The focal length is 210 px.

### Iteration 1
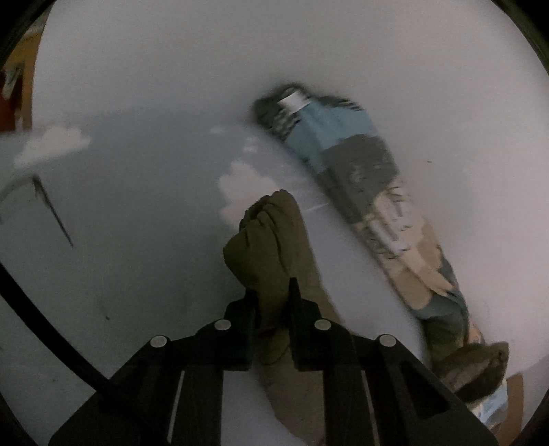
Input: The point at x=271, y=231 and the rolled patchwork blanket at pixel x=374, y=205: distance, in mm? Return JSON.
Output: {"estimate_mm": 376}
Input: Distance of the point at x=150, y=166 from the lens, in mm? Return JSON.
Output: {"estimate_mm": 226}
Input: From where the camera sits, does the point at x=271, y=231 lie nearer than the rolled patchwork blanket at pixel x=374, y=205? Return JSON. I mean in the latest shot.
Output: {"estimate": true}

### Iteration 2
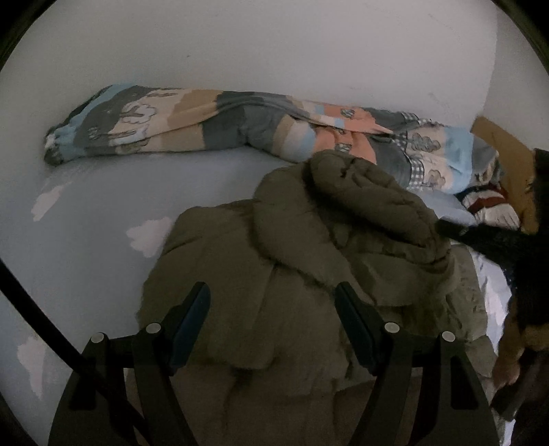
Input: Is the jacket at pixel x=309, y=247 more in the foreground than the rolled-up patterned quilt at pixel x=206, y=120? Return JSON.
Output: {"estimate": true}
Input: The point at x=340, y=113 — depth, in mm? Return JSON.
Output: {"estimate_mm": 550}
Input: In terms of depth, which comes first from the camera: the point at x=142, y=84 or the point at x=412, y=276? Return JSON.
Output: {"estimate": "point at x=412, y=276"}
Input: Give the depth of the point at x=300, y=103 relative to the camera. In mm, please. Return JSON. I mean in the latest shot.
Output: {"estimate_mm": 554}
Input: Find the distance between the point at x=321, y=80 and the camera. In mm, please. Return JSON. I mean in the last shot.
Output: {"estimate_mm": 738}
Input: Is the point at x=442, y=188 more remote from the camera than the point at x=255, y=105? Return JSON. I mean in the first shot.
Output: {"estimate": true}
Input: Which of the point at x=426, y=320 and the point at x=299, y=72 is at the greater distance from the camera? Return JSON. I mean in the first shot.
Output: {"estimate": "point at x=426, y=320"}
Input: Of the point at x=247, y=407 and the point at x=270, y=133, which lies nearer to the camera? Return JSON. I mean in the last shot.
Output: {"estimate": "point at x=247, y=407"}
